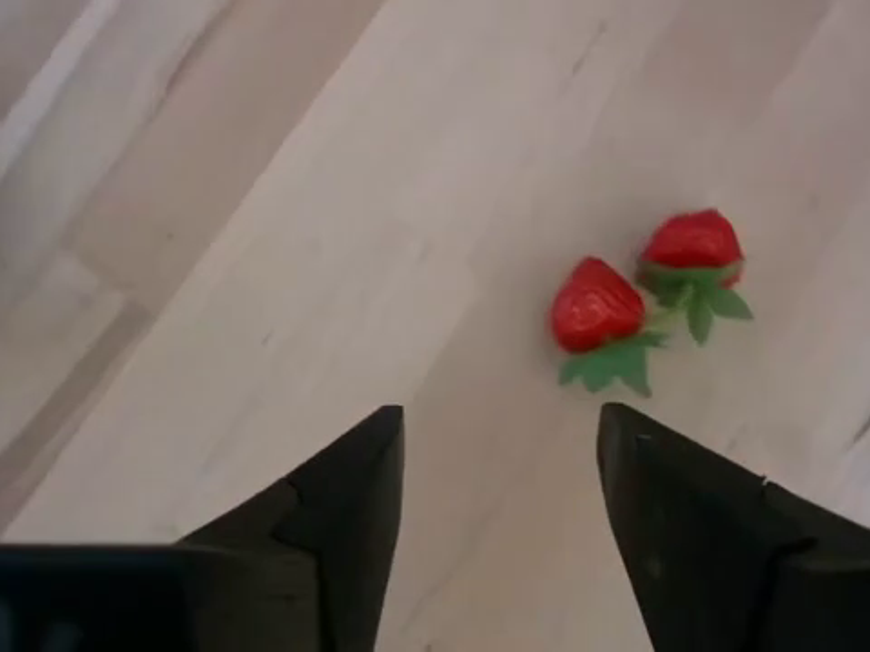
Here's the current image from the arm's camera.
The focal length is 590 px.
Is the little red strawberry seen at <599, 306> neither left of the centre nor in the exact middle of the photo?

yes

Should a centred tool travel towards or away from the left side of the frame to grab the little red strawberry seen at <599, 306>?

away from

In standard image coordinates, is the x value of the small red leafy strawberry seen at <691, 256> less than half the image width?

no

